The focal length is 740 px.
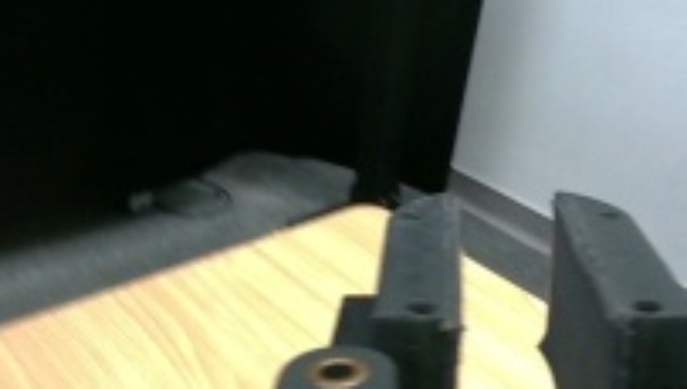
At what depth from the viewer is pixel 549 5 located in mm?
1615

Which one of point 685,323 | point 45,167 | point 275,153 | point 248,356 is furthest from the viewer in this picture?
point 275,153

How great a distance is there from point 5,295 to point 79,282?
125 millimetres

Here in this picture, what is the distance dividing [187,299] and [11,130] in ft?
3.25

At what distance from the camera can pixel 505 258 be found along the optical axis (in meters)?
1.71

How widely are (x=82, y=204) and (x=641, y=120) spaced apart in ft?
3.86

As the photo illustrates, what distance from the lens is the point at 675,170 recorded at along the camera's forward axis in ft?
4.84

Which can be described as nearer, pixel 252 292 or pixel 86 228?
pixel 252 292

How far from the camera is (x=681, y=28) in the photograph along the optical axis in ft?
4.57

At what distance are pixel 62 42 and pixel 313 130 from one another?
61.1 centimetres

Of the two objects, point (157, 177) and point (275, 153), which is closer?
point (157, 177)

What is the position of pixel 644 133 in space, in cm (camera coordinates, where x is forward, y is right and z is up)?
(151.0, 64.7, 13.1)

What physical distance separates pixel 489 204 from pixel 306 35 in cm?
63.0

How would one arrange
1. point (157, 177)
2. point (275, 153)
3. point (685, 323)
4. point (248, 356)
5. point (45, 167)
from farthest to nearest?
1. point (275, 153)
2. point (157, 177)
3. point (45, 167)
4. point (248, 356)
5. point (685, 323)

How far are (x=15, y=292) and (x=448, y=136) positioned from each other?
0.94 meters

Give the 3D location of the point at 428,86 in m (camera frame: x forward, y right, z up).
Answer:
(1.670, 0.197, 0.246)

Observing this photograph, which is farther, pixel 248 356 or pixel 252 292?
pixel 252 292

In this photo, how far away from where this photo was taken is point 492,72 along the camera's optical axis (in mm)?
1789

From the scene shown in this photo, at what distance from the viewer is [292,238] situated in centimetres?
63.9

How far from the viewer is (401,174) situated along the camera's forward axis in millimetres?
1762

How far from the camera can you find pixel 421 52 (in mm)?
1646

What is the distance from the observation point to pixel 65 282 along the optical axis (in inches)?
57.76

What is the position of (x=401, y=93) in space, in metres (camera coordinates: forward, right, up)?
(1.648, 0.134, 0.226)
